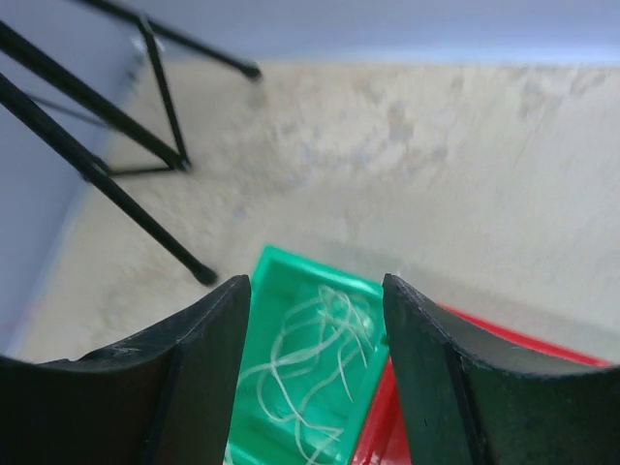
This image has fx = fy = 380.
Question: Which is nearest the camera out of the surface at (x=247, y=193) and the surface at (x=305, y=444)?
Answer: Pretty sure it's the surface at (x=305, y=444).

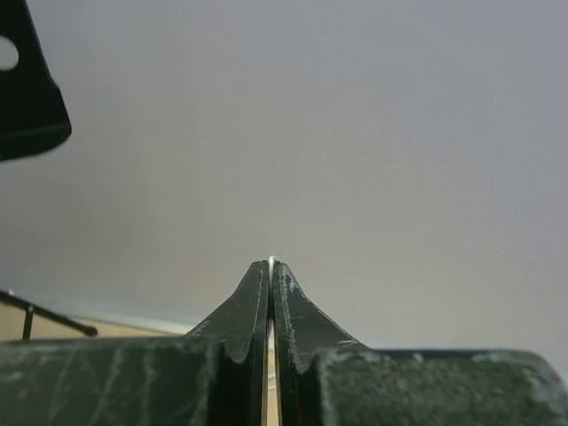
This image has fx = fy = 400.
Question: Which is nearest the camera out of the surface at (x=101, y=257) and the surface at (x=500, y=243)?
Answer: Pretty sure it's the surface at (x=500, y=243).

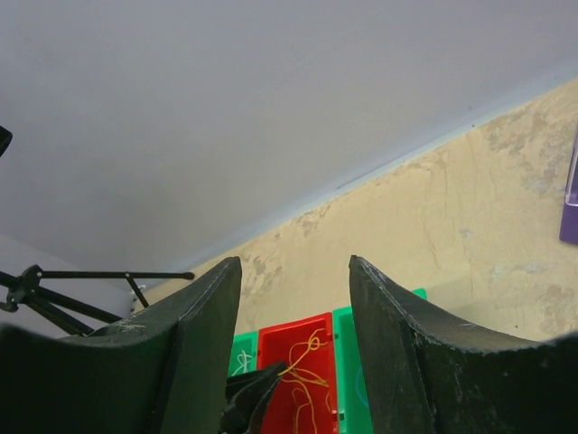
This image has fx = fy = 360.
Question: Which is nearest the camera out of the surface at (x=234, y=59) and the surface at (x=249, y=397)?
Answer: Pretty sure it's the surface at (x=249, y=397).

